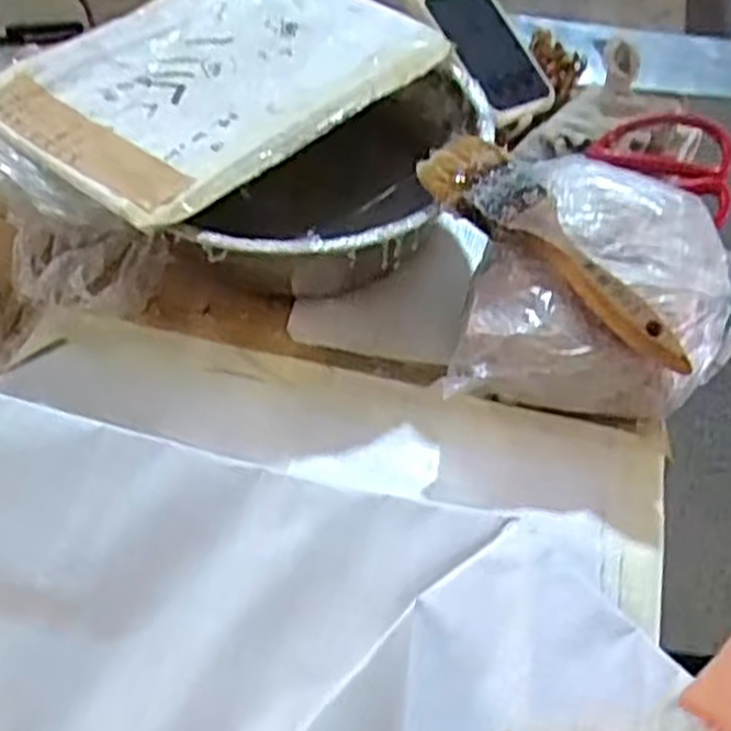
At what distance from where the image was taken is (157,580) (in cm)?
37.2

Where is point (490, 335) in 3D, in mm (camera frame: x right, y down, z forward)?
(64, -15, 435)

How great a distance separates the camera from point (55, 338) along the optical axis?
19.83 inches

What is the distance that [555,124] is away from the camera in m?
0.599

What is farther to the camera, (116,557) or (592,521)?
(592,521)

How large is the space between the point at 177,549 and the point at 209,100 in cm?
27.4

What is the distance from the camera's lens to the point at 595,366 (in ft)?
1.409

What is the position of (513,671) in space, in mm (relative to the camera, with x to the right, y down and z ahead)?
(65, 134, 361)

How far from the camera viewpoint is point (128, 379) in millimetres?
495

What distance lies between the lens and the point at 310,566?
0.387 meters

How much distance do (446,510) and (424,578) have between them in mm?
36

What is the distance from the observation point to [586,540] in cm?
41.4

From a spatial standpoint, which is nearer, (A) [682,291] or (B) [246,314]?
(A) [682,291]

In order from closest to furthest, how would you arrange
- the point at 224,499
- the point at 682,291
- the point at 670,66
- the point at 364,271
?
the point at 224,499 → the point at 682,291 → the point at 364,271 → the point at 670,66

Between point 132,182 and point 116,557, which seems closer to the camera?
point 116,557

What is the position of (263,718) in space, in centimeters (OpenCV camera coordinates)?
(-4.3, 14.9, 35.1)

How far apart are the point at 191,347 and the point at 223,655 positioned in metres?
0.201

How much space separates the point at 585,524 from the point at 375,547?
0.360 ft

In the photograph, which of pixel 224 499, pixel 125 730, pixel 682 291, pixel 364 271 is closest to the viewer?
pixel 125 730

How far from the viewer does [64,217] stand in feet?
1.551

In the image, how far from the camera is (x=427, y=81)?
552mm

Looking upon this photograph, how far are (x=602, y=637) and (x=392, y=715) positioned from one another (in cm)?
9.9

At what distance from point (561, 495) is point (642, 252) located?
5.50 inches
